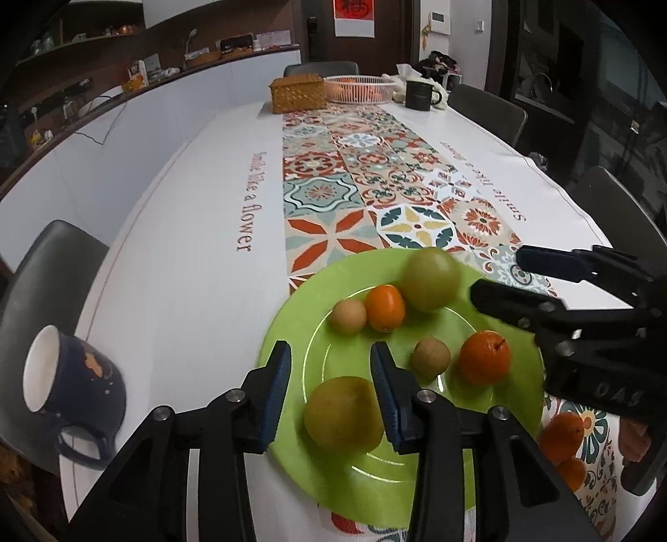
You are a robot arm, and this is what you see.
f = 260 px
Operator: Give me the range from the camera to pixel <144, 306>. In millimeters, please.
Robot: approx. 226 mm
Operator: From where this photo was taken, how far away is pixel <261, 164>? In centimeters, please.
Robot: approx. 39.5 cm
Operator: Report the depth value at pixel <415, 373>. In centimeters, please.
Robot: approx. 17.1 cm
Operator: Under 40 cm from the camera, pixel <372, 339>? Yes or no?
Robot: yes
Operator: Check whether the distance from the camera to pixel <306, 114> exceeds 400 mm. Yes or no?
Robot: yes
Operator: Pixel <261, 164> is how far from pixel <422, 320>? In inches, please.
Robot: approx. 14.2 in
